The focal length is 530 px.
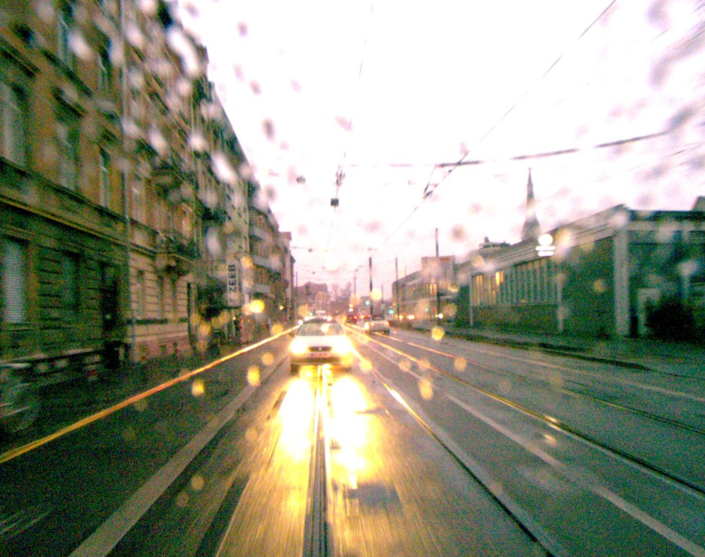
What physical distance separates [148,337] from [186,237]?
841cm

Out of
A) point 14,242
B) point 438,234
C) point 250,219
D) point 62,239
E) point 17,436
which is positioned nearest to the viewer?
point 17,436

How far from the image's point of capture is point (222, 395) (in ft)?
38.0

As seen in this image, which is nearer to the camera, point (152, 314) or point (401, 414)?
point (401, 414)

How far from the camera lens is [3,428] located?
6747 mm

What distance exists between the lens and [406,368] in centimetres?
1514

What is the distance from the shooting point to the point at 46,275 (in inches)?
505

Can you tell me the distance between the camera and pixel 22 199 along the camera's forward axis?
39.0 feet

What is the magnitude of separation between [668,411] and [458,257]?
4599 centimetres

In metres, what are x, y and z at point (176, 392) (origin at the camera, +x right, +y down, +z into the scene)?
(-4.22, 2.71, 12.32)

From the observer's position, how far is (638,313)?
2444cm

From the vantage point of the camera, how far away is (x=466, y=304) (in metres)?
50.4

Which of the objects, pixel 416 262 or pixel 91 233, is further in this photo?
pixel 416 262

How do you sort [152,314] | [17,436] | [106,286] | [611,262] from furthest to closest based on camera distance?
[611,262] > [152,314] > [106,286] > [17,436]

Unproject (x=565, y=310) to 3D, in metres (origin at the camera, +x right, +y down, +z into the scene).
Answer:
(11.60, 1.82, 30.05)

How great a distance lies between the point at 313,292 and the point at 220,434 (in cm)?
7231

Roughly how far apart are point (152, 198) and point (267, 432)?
16.3m

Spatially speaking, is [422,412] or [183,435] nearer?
[183,435]

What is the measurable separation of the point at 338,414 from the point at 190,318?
764 inches

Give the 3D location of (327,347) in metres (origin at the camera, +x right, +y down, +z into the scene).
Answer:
(-0.74, 1.98, 14.94)

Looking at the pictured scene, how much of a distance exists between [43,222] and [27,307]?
2088mm

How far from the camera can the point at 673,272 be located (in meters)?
25.0

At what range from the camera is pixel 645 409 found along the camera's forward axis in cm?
838
